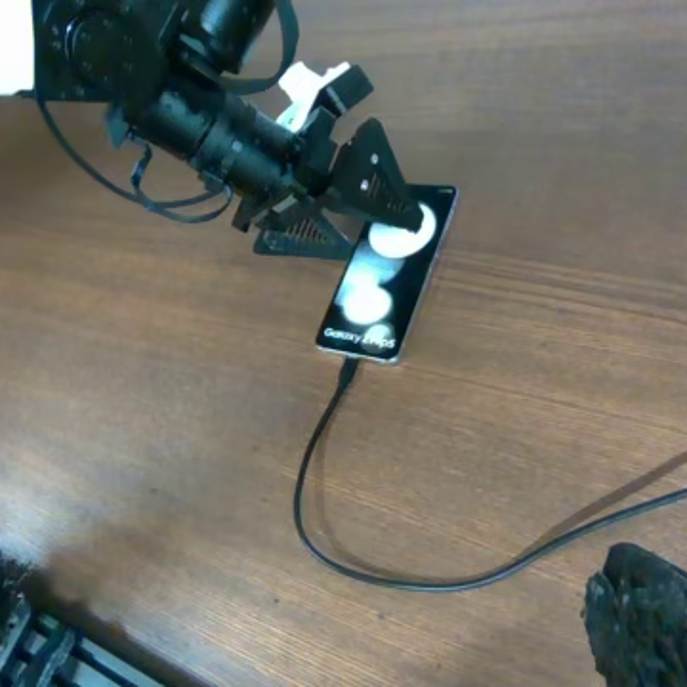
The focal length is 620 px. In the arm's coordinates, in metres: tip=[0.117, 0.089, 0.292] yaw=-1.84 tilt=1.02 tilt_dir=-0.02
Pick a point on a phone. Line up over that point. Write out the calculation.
Phone: at (373, 308)
Where the gripper would land: (510, 673)
Gap right in the image ≈ -0.064 m
Gap up in the image ≈ 0.254 m
Image right, in the arm's axes = (cos(yaw), sin(yaw)) = (cos(-1.84), sin(-1.84)) = (-0.266, -0.964)
Image up, in the arm's axes = (-sin(yaw), cos(yaw)) = (0.964, -0.266)
Move = gap right · image right + gap up · image up = -0.064 · (-0.266, -0.964) + 0.254 · (0.964, -0.266) = (0.262, -0.006) m
New position = tip + move = (0.117, 0.089) + (0.262, -0.006) = (0.379, 0.083) m
Distance to move = √(0.262² + (-0.006)²) = 0.262 m
Lined up before moving (within 0.02 m)? 0.262 ≥ 0.02, so no
